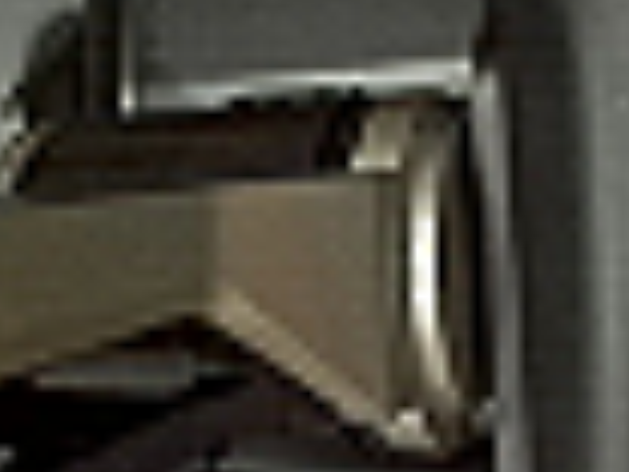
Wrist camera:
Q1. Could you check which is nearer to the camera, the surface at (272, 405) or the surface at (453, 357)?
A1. the surface at (272, 405)

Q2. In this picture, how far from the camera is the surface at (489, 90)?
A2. The camera is 38.4 centimetres from the surface at (489, 90).

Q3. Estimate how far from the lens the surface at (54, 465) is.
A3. It's about 24.4 centimetres away.

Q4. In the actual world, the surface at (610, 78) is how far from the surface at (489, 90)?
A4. Estimated: 4.2 centimetres.

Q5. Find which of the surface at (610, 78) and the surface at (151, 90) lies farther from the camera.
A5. That would be the surface at (151, 90).

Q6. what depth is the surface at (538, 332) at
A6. Around 38.1 centimetres.

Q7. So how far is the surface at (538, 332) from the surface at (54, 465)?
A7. That's roughly 19.2 centimetres.

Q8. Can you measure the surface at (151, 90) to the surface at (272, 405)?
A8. My estimate is 23.2 centimetres.

